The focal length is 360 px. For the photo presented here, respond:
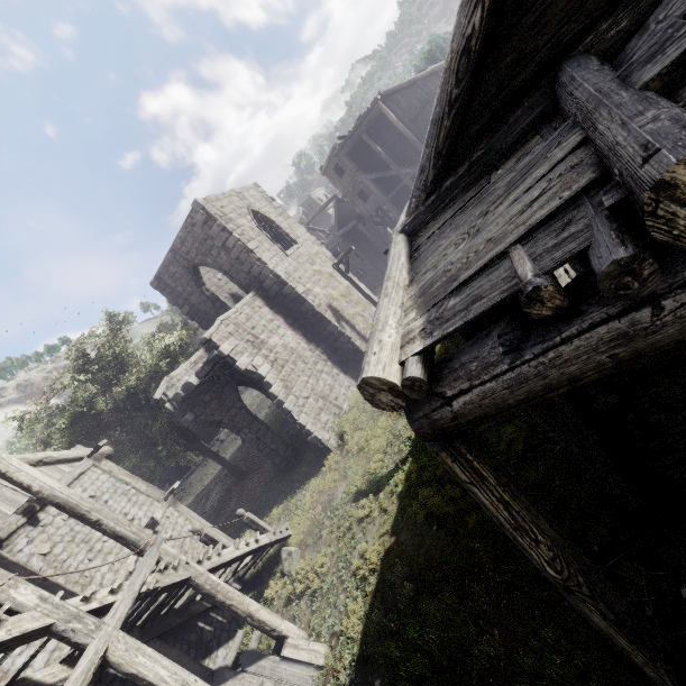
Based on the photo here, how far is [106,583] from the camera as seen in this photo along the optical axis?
30.3ft

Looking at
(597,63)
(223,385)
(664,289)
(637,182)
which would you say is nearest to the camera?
(637,182)

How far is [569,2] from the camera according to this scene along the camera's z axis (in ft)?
9.21

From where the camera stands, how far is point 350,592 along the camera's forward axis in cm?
872

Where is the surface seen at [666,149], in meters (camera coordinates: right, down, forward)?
(1.42, -0.85, 1.55)

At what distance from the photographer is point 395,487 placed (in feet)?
34.0

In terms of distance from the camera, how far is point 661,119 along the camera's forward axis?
5.64ft

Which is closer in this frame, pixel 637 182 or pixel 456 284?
pixel 637 182

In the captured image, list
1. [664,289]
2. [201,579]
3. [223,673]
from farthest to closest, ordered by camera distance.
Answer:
1. [223,673]
2. [201,579]
3. [664,289]

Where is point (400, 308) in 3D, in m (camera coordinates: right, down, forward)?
(0.56, -0.34, 3.48)

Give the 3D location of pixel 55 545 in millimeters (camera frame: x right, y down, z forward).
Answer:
(-7229, 5081, 9223)

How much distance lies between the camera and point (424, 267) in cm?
359

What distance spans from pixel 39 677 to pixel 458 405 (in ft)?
30.8

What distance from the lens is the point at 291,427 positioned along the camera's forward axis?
21116 millimetres

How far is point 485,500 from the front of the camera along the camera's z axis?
10.7 ft

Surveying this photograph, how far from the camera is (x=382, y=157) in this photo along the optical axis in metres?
27.9

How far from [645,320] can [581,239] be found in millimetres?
542

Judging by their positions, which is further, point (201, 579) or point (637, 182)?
point (201, 579)

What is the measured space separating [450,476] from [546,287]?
7923 mm

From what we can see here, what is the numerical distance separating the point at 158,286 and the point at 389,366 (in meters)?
19.7

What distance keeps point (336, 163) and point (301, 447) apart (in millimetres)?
23124

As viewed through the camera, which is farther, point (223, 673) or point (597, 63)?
point (223, 673)

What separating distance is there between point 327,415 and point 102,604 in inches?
397
